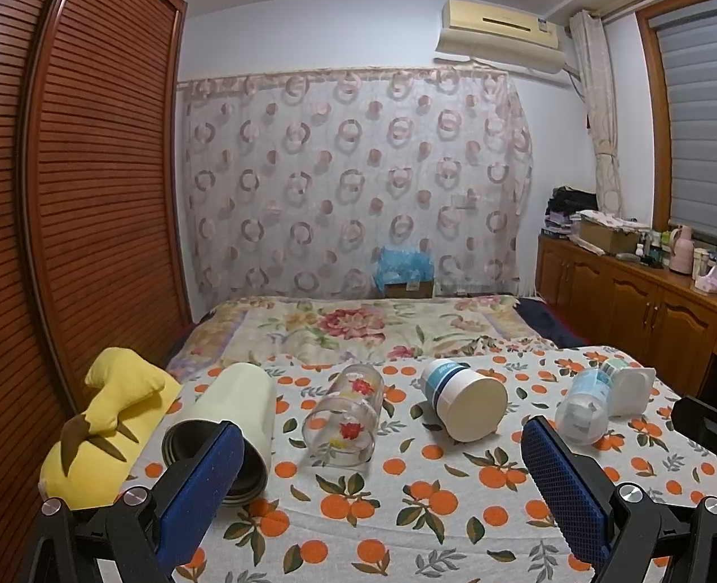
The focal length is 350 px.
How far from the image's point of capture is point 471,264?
7.283 ft

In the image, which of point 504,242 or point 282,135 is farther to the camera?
point 504,242

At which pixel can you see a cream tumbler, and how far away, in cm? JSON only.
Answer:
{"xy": [242, 397], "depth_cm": 27.8}

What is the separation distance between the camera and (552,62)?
67.43 inches

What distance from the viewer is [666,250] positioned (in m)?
1.314

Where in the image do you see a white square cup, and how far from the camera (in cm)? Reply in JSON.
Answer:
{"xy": [632, 389], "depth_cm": 29.9}

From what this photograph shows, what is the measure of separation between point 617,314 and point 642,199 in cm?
81.8

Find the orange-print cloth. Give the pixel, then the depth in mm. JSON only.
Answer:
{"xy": [384, 550], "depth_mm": 199}

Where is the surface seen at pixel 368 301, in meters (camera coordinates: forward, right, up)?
(1.566, 0.044, -0.044)

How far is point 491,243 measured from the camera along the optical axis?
217.4 cm

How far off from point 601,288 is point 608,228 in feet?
1.084

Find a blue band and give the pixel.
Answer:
(434,384)

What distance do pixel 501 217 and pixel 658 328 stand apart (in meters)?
1.268

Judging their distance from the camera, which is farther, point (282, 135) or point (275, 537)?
point (282, 135)

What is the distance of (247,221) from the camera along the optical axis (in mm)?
2145

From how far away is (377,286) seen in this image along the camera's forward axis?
2.128 meters

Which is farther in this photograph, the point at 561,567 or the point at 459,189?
the point at 459,189

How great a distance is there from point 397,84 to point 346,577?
2.330 meters

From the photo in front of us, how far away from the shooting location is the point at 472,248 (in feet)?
7.205

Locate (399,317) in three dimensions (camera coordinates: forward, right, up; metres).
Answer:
(1.372, 0.162, -0.102)

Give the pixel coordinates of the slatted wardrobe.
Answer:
[45, 223]

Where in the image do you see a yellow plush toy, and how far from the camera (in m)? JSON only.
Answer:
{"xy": [107, 426], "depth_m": 0.423}

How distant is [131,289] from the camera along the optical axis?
3.047 feet
